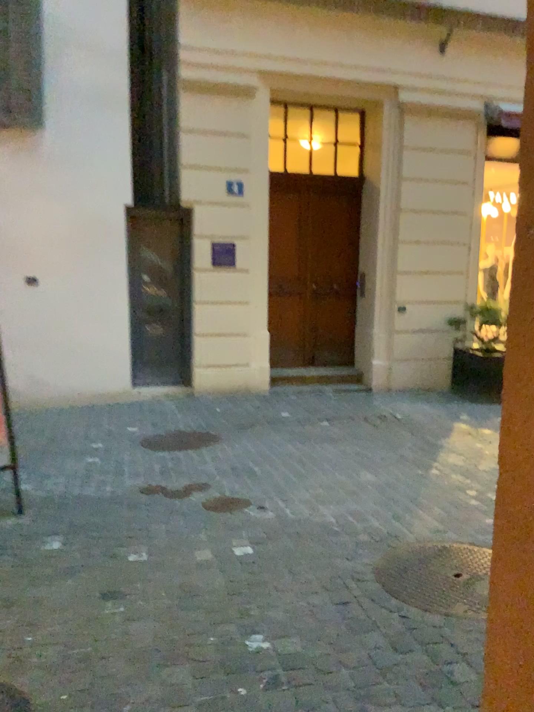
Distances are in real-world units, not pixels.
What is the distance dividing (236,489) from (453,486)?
137 centimetres

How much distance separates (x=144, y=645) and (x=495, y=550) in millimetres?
1542

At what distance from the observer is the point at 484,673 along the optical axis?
3.28 feet

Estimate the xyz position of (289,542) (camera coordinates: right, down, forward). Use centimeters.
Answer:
(12, 96, 293)

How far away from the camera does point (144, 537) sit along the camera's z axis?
3027 mm

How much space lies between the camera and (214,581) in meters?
2.54

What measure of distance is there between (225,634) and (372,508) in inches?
56.6

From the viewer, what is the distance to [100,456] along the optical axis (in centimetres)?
455

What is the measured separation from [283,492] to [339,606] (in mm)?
1363

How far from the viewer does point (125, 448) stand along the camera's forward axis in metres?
4.77

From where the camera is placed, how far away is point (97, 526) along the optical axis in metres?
3.19

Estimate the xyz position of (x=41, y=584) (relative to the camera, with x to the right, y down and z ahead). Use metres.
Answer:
(-0.97, 1.02, 2.55)

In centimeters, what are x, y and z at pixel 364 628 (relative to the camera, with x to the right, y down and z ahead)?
(36, 103, 217)

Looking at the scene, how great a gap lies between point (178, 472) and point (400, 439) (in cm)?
193

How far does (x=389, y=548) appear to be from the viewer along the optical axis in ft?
9.35

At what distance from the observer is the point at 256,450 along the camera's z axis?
4609 mm

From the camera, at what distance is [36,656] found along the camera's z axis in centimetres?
203
